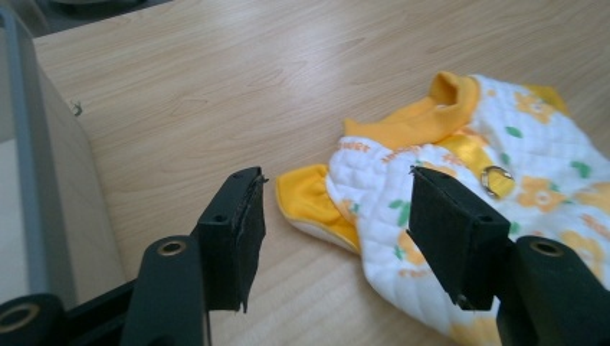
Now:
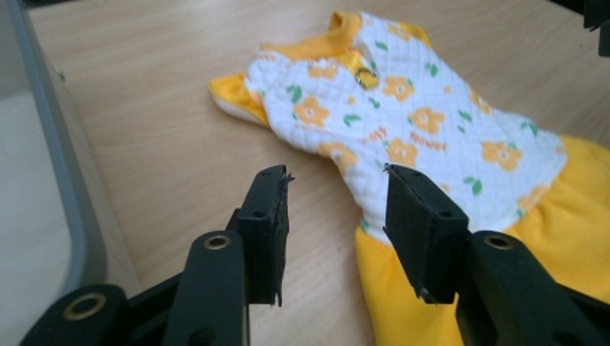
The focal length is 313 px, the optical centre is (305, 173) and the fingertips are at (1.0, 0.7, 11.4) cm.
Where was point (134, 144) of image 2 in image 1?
[152, 190]
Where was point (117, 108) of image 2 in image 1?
[137, 145]
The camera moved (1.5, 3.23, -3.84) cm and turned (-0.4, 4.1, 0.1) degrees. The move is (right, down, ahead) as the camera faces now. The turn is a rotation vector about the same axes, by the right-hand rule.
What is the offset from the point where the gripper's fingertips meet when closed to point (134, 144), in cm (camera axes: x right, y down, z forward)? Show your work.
Match in image 1: (152, 190)
Lens distortion: small
Without the rotation = (152, 190) rotated by (0.4, -4.1, -0.1) degrees = (123, 189)
Parallax in y = 189 − 144 = 45 px
Pixels from centre = 189 − 173 = 16 px
Depth = (focal length × move down − pixels from centre × move ahead) / parallax = (313 × 3.23 − 16 × (-3.84)) / 45 = (1010.99 − (-61.44)) / 45 = 1072.43 / 45 = 23.8 cm
Right of the camera = (x − centre x) × depth / focal length = (134 − 305) × 23.8 / 313 = -13.0 cm
Down from the camera = (y − centre y) × depth / focal length = (144 − 173) × 23.8 / 313 = -2.2 cm
Offset = (right, down, depth) − fingertips = (-13.0, -2.2, 23.8) − (1.0, 0.7, 11.4) = (-14.0, -2.9, 12.4) cm
Between the fingers? no
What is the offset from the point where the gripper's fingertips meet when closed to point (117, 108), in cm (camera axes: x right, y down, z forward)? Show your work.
Match in image 1: (137, 145)
Lens distortion: small
Without the rotation = (137, 145) rotated by (0.4, -4.1, -0.1) degrees = (107, 142)
Parallax in y = 142 − 108 = 34 px
Pixels from centre = 142 − 173 = -31 px
Depth = (focal length × move down − pixels from centre × move ahead) / parallax = (313 × 3.23 − (-31) × (-3.84)) / 34 = (1010.99 − 119.04) / 34 = 891.95 / 34 = 26.2 cm
Right of the camera ≈ -15.9 cm
Down from the camera ≈ -5.4 cm
Offset = (right, down, depth) − fingertips = (-15.9, -5.4, 26.2) − (1.0, 0.7, 11.4) = (-16.9, -6.1, 14.8) cm
Between the fingers? no
